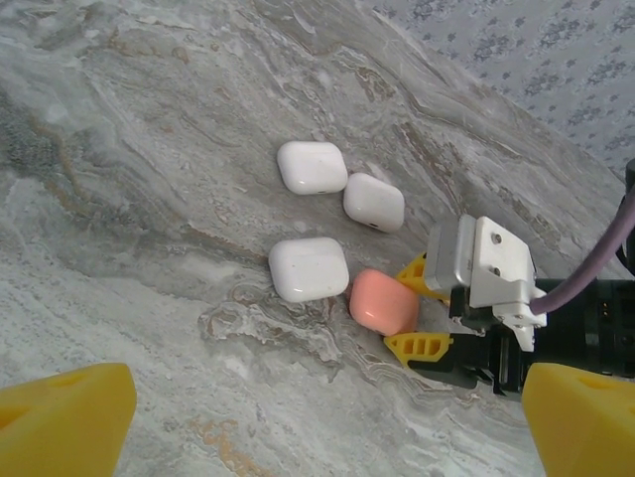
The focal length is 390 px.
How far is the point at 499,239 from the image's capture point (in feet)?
0.690

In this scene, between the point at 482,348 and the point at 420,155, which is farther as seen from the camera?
the point at 420,155

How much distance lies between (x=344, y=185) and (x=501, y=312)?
0.575ft

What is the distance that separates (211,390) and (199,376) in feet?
0.036

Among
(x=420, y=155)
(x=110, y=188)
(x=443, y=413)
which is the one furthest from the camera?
(x=420, y=155)

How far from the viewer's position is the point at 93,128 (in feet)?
0.824

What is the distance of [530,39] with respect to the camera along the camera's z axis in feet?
1.760

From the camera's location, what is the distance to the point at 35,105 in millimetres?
238

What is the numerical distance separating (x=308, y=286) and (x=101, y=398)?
0.189 m

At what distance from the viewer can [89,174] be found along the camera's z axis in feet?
0.786

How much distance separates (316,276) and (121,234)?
127 millimetres

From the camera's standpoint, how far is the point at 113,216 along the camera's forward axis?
0.238 meters

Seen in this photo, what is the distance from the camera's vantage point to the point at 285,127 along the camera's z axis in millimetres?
338

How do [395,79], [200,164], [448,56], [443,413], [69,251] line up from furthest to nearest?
[448,56], [395,79], [443,413], [200,164], [69,251]

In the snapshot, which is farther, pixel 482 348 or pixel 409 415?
pixel 409 415

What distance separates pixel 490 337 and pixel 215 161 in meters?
0.223

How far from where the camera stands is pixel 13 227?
20.9 cm

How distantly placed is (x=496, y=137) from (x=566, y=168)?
173 mm

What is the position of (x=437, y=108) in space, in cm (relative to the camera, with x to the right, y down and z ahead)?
(14.1, -16.0, 47.8)

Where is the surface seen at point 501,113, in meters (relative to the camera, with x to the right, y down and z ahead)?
(0.263, -0.184, 0.568)

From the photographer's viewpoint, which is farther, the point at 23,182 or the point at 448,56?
the point at 448,56

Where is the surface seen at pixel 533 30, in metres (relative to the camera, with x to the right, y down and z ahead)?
(0.288, -0.284, 0.525)

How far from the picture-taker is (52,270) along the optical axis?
21.1 centimetres
